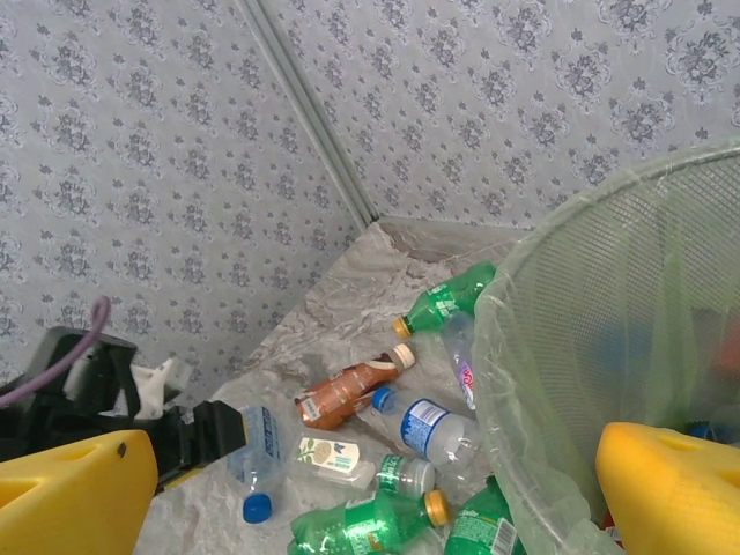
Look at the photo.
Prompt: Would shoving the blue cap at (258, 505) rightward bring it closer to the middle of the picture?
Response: yes

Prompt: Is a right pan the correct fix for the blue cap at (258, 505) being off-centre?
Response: no

